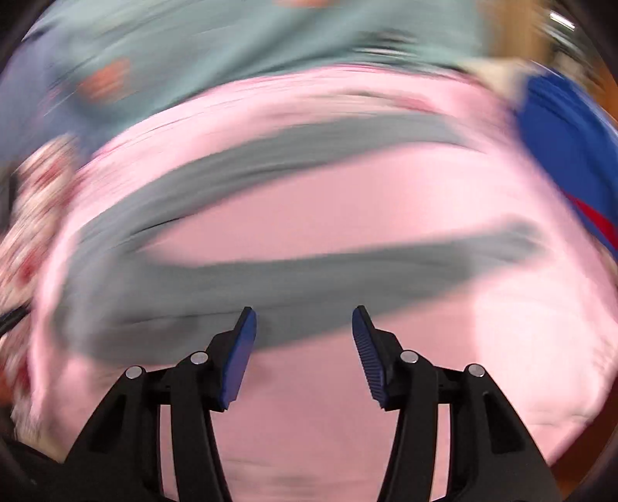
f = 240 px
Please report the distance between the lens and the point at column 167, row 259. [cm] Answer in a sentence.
The point at column 167, row 259 sits about 23.9 cm away.
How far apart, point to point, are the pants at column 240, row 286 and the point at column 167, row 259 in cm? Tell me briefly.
Roughly 10.4 cm in a straight line.
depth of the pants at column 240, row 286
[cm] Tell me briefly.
21.2 cm or so.
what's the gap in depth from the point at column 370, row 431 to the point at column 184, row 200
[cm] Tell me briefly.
About 15.9 cm further away.
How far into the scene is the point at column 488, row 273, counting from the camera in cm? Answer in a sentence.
I'd estimate 18.6 cm.
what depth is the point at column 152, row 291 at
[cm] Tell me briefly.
Depth: 22.0 cm.
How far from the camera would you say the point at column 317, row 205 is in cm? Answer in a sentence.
It's about 25.7 cm away.
